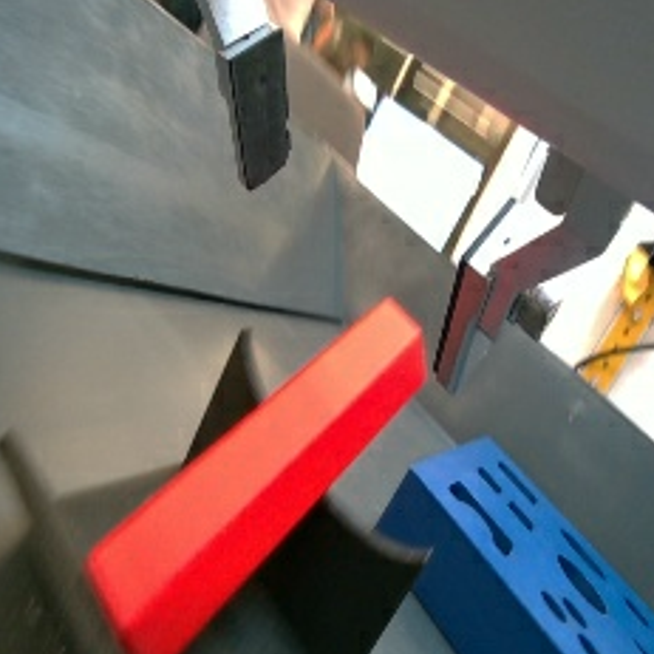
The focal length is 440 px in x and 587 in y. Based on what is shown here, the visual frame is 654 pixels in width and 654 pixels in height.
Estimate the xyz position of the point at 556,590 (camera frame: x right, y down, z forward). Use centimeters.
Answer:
(16.0, 13.8, 30.2)

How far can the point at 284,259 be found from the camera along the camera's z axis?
1.781 ft

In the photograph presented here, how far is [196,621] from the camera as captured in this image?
14.6cm

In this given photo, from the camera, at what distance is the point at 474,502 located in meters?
0.333

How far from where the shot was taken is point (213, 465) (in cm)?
15.9

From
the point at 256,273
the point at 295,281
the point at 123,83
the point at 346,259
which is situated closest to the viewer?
the point at 123,83

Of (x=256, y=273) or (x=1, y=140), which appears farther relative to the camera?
(x=256, y=273)

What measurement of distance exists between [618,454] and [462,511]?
326 millimetres

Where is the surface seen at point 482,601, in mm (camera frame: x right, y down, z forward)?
(97, 129, 271)

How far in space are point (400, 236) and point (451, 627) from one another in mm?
446

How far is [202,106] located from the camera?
1.478 ft

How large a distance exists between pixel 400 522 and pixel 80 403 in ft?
0.682

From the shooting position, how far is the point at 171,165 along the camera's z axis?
403 millimetres

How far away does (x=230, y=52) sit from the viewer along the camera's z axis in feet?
0.450

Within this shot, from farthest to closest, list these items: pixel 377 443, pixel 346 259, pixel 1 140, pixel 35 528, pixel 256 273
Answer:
pixel 346 259 → pixel 256 273 → pixel 377 443 → pixel 1 140 → pixel 35 528

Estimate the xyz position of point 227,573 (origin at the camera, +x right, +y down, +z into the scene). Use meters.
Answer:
(-0.034, 0.064, 0.152)

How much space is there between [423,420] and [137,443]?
0.399 metres

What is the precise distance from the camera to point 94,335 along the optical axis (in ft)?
0.927

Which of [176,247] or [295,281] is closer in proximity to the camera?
[176,247]

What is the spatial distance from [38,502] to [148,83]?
33.3 centimetres

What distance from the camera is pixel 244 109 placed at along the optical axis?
0.147 meters

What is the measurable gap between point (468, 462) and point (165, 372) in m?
0.256

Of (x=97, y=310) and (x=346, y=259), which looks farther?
(x=346, y=259)
